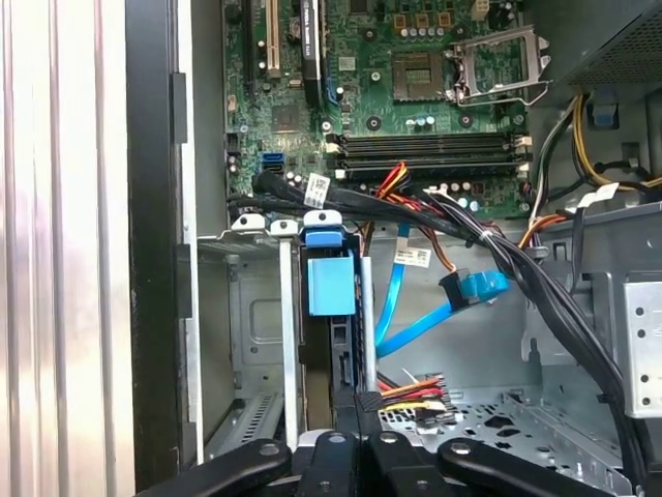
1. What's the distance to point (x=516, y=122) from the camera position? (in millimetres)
331 mm.
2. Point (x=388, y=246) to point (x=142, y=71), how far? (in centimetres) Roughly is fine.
22 cm.
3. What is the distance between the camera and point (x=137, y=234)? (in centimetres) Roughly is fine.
17 cm.
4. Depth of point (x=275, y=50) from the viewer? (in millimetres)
321 mm.
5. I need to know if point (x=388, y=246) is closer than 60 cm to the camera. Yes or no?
Yes.
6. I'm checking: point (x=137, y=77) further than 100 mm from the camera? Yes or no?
Yes.
